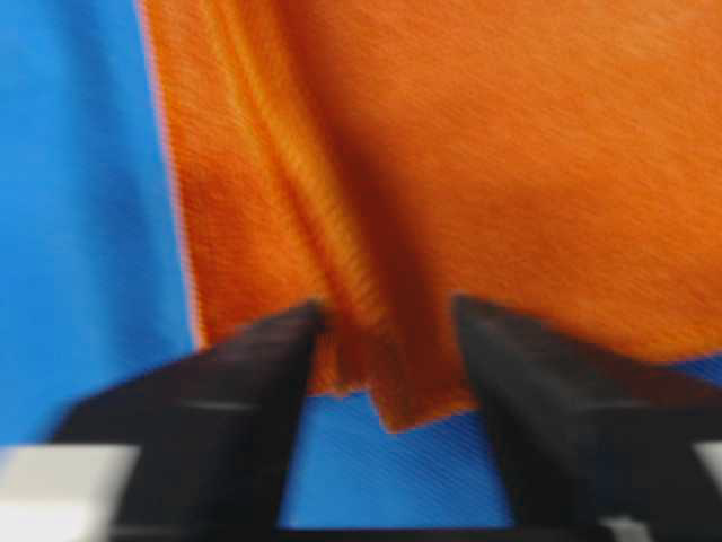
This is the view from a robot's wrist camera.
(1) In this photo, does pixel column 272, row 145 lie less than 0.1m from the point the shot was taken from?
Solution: No.
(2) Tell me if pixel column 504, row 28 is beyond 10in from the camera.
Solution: No.
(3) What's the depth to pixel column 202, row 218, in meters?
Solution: About 0.189m from the camera.
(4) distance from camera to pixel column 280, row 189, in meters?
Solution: It's 0.185m away.
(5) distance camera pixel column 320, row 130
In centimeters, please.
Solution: That's 18.6cm.
